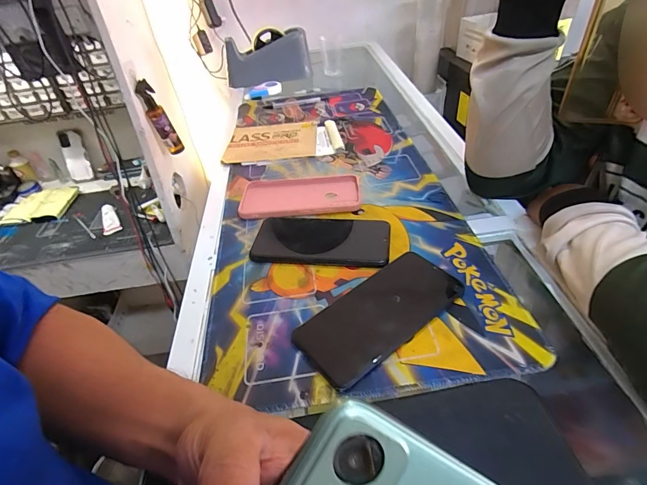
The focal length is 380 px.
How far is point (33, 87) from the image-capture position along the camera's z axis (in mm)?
961

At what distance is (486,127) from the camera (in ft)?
1.31

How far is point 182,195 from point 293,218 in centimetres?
66.1

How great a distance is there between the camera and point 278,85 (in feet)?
2.78

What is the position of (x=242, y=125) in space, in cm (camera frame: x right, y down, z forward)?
(-15.6, -22.5, 72.5)

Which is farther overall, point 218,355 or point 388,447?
point 218,355

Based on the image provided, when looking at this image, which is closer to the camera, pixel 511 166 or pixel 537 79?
pixel 537 79

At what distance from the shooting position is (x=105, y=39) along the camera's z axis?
70.2 centimetres

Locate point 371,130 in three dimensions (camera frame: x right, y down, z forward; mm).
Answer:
(85, -199, 666)

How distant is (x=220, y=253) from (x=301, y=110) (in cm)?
42.5

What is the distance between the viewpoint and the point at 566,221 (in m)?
0.36

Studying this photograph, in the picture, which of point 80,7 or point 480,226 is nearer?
point 480,226

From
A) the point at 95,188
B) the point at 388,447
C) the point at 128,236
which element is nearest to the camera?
the point at 388,447

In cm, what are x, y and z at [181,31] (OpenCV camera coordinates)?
(-38.9, -57.9, 102.9)

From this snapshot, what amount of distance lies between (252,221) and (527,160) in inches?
13.00

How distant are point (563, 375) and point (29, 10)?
1.08m

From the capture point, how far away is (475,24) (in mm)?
949

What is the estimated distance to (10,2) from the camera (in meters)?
0.68

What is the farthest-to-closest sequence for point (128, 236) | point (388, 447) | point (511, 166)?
point (128, 236), point (511, 166), point (388, 447)

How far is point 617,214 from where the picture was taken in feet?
1.13

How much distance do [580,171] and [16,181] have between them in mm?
1457

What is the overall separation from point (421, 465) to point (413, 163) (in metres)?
0.49

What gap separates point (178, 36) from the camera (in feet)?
3.40
